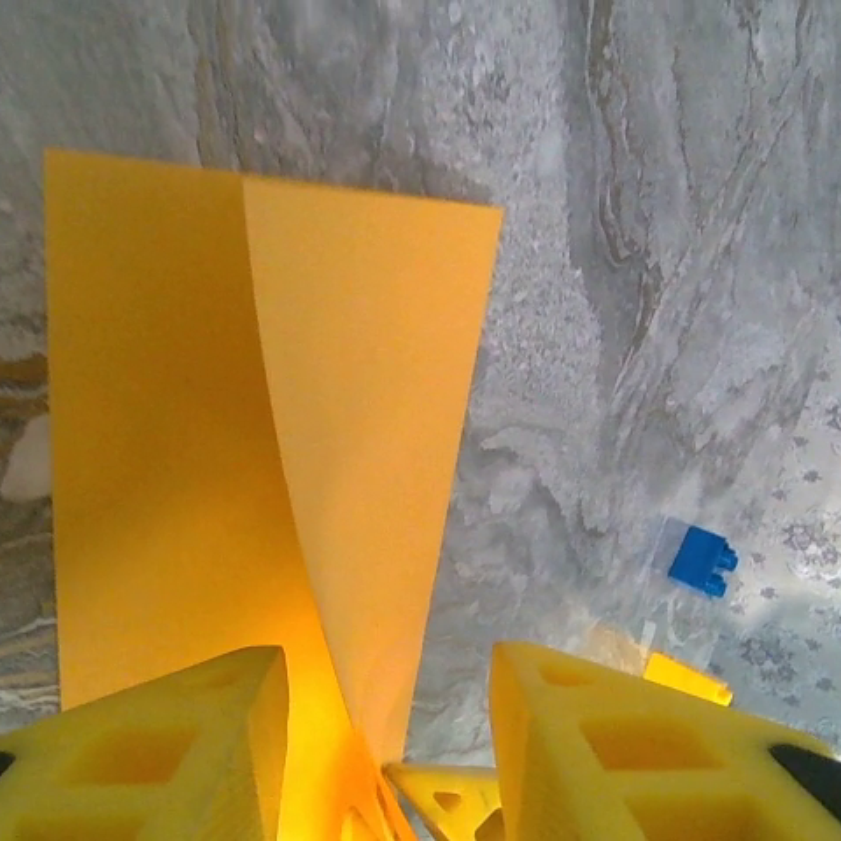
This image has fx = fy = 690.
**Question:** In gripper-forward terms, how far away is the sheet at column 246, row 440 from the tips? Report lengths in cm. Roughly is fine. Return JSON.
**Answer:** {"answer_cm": 4}

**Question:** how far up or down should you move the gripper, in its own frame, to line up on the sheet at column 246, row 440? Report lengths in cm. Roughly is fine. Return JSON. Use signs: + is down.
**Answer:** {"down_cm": -2}

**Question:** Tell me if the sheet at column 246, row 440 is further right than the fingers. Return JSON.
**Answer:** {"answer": false}

